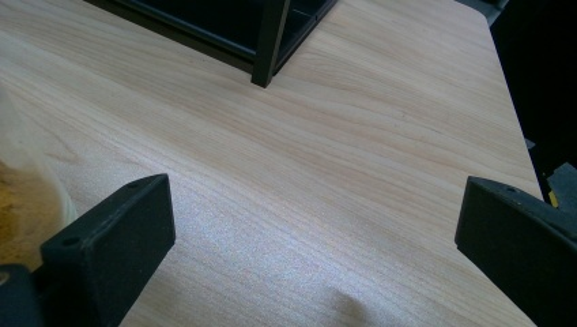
Work out how far the spot at pixel (236, 239) is from the camera's viewpoint. Measure in mm.
Answer:
Roughly 146 millimeters.
Camera-wise, the spot at pixel (493, 87) or the spot at pixel (300, 254), which is closer?
Answer:
The spot at pixel (300, 254).
does the camera sit more than 420 millimeters from the spot at pixel (312, 157)
(Y/N)
Answer:
N.
How far does the camera sit from the spot at pixel (448, 104) in mm?
Answer:
Roughly 277 millimeters.
Compute the depth of the spot at pixel (241, 213) in camera coordinates. Measure in mm.
Answer:
Roughly 156 millimeters.
how far away is the spot at pixel (396, 210) from the camera in this shot
Measure in mm.
Answer:
Roughly 183 millimeters.
